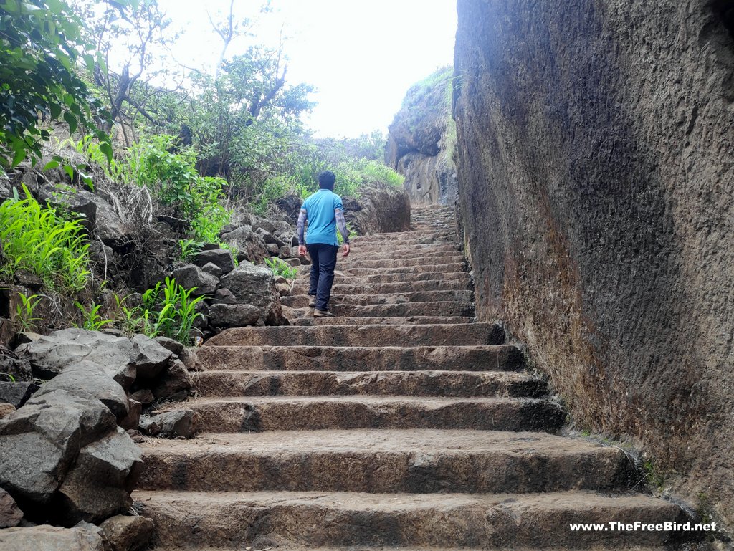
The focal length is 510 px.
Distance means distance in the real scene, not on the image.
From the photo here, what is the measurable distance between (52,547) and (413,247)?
23.0 feet

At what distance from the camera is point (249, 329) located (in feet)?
15.1

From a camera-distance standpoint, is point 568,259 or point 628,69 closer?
point 628,69

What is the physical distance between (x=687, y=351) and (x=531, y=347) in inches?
66.4

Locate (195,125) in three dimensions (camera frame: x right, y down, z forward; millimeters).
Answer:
(-2879, -2524, 8602)

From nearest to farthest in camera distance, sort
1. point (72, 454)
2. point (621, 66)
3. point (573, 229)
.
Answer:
point (72, 454) → point (621, 66) → point (573, 229)

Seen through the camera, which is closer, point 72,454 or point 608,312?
point 72,454

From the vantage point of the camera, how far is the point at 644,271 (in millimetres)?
2363

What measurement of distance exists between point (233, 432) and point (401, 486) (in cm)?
118

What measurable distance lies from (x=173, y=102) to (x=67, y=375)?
24.2 ft

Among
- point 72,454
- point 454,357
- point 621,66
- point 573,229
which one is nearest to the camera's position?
point 72,454

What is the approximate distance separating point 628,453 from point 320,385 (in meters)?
1.96

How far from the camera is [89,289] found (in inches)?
148

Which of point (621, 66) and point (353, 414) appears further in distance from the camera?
point (353, 414)

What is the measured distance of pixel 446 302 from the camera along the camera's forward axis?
541 cm

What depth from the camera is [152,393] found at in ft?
11.0

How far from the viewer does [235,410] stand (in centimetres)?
327

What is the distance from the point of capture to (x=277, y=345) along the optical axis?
15.0 ft

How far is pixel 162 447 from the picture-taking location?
2.79 meters

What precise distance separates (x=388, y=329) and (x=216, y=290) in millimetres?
1698

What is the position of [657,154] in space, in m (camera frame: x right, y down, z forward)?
(1.25, -0.52, 2.21)

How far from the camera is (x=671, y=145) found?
2.13 metres

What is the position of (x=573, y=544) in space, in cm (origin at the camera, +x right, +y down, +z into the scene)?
(88, 115, 218)
